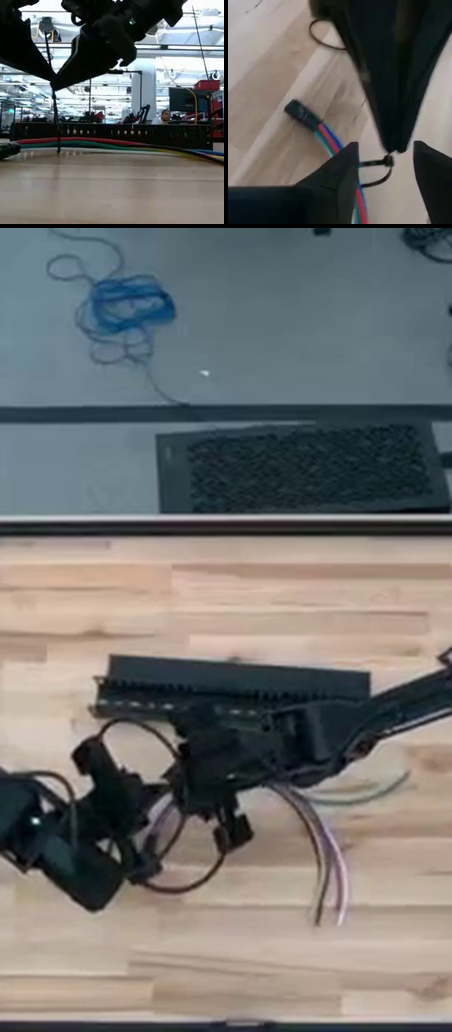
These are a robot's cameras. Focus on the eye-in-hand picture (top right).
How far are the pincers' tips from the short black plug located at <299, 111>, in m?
0.118 m

